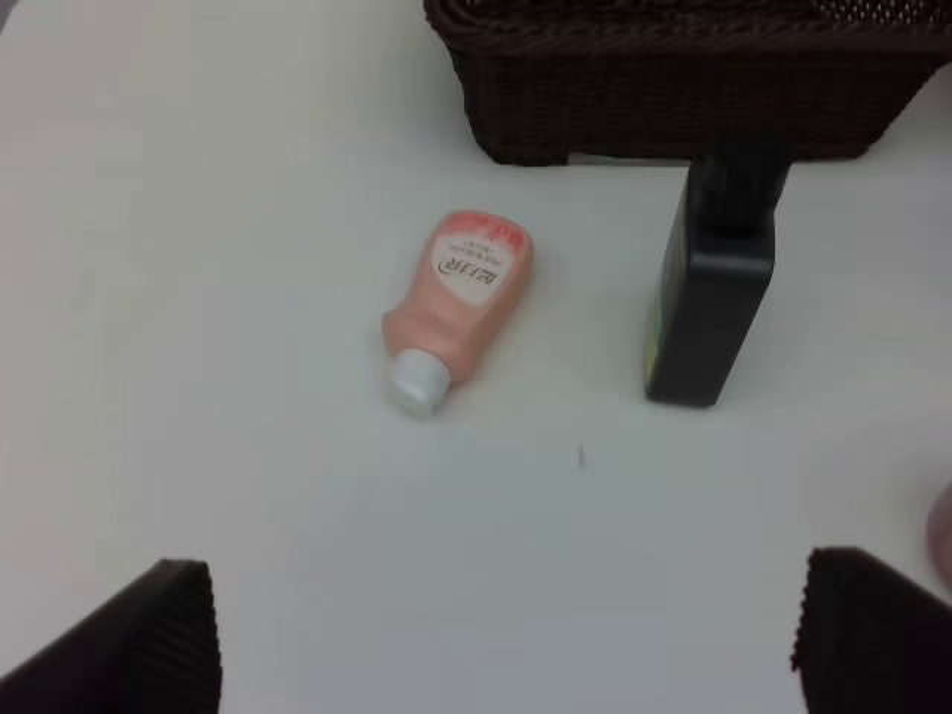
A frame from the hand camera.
| remaining stroke from fingertips to the dark basket @ <606, 78> | 38.6 centimeters |
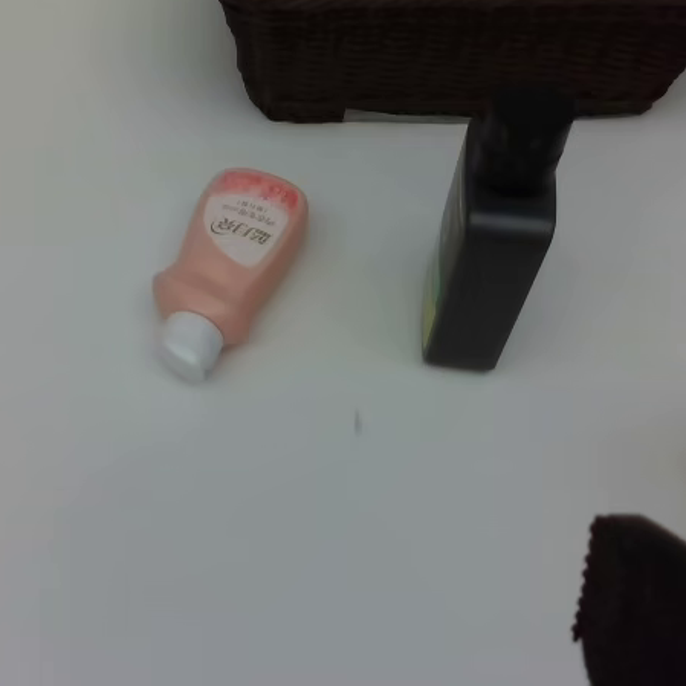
| remaining stroke from fingertips to the dark basket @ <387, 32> | 38.6 centimeters |
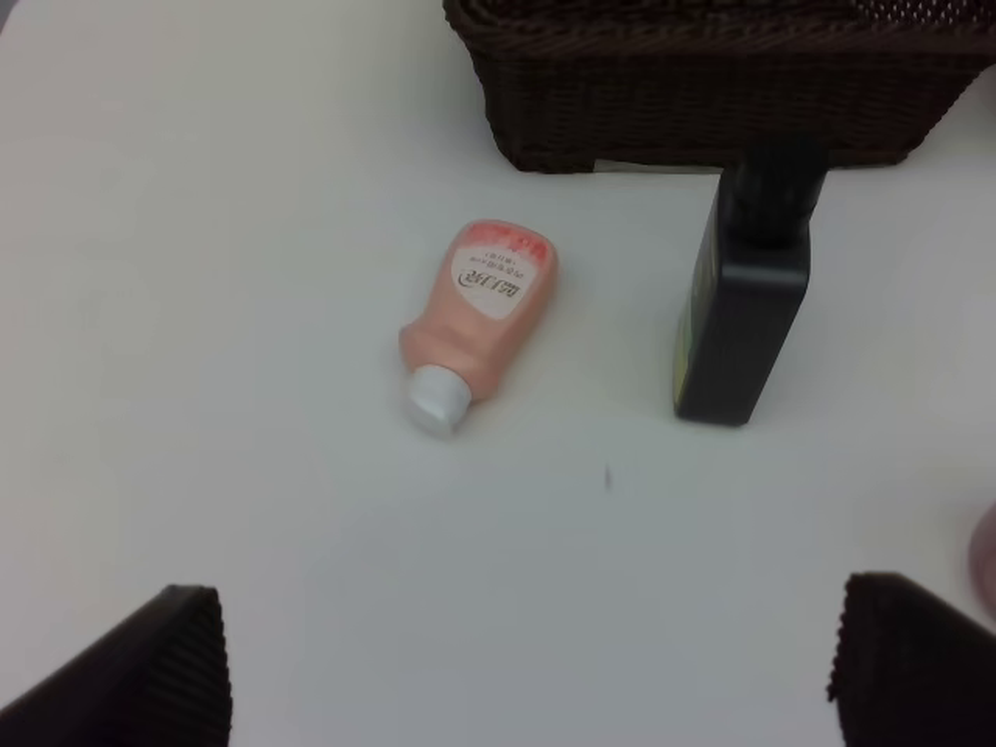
| remaining stroke from fingertips to the dark basket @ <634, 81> | 38.6 centimeters |
